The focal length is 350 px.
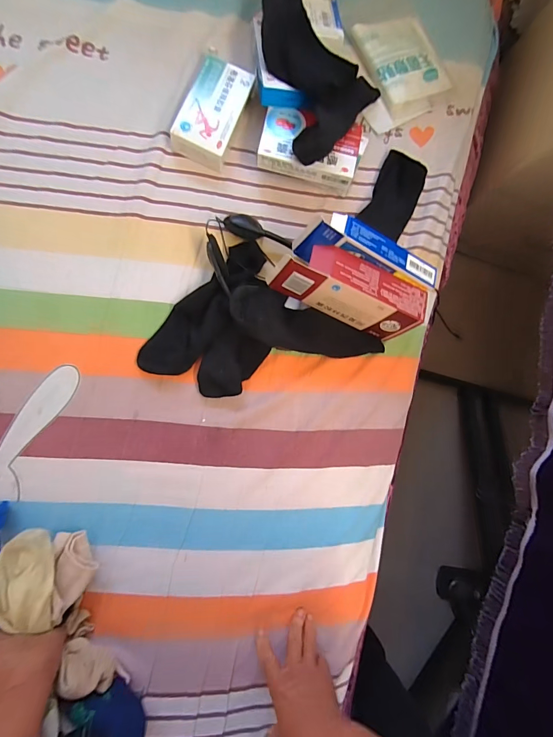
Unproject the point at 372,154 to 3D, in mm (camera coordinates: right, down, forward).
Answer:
(142, -318, 519)

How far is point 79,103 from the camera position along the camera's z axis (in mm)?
476

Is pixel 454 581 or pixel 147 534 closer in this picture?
pixel 147 534

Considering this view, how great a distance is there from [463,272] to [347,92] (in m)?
0.606

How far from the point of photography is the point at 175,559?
428 mm

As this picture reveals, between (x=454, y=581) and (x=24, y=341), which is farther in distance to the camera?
(x=454, y=581)

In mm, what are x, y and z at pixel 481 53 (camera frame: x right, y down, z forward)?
(337, -520, 575)

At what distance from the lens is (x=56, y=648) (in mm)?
351

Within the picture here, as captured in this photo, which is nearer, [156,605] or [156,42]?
[156,605]

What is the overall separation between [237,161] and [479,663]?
2.706ft

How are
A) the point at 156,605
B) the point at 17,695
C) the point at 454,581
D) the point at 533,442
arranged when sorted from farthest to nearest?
the point at 454,581
the point at 533,442
the point at 156,605
the point at 17,695

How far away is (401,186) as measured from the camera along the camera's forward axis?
0.499 meters

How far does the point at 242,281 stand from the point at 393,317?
0.197 meters

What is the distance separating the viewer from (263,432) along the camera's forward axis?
457 mm

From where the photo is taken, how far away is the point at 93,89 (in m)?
0.480

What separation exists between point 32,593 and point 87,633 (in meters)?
0.105

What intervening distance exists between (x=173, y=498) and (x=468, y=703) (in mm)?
546

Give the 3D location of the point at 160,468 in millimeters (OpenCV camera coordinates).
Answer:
(-148, 127, 442)

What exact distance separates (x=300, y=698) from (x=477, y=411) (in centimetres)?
72.8

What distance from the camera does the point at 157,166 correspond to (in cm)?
47.1

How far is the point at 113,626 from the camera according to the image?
0.415 m

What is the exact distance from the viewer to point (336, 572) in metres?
0.456

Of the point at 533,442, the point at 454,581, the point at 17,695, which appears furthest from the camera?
the point at 454,581
